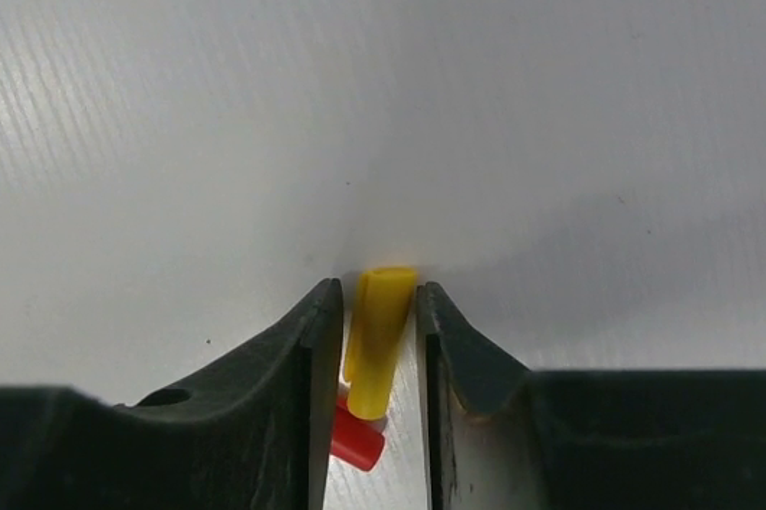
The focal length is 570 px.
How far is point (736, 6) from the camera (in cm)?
13.2
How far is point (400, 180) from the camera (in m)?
0.14
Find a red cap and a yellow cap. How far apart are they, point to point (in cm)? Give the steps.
Red cap: pixel (357, 444), depth ~ 15.1 cm
Yellow cap: pixel (385, 288), depth ~ 14.3 cm
Gap across the image ~ 4.3 cm
Depth gap = 15.1 - 14.3 = 0.8 cm
Distance = sqrt(gap across the image**2 + depth gap**2) = sqrt(4.3**2 + 0.8**2) = 4.4 cm
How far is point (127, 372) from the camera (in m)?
0.16
